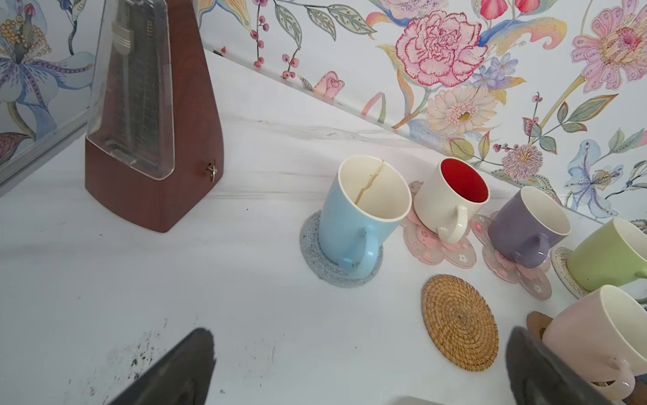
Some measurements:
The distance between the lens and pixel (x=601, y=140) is 56 cm.
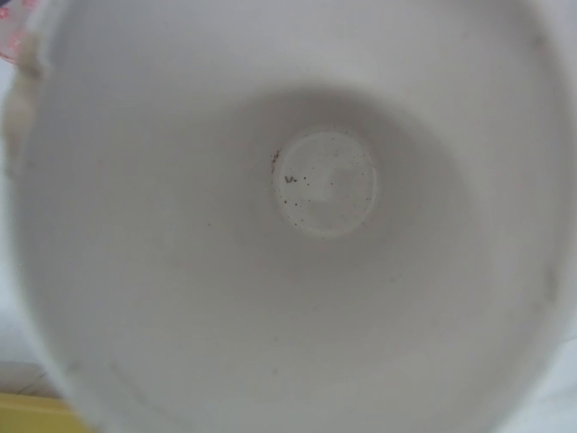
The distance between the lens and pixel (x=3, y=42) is 18 cm.
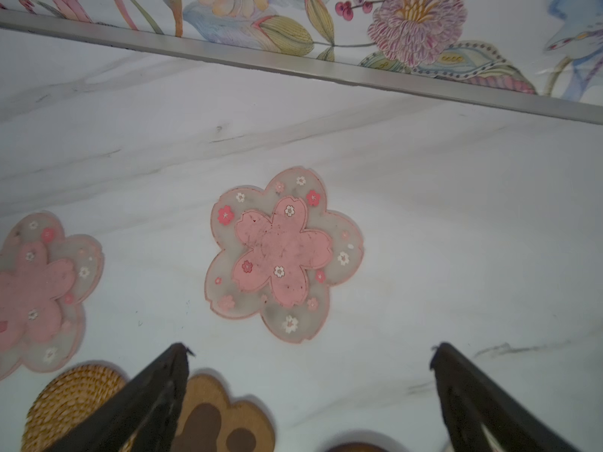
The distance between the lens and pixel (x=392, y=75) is 29 cm.
